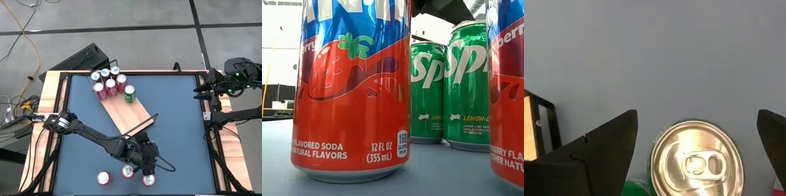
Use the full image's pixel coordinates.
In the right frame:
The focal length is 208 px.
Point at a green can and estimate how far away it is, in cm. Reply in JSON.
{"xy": [695, 164], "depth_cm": 11.5}
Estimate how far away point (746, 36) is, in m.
0.299
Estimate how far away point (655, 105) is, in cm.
26.4
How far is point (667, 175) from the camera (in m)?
0.115
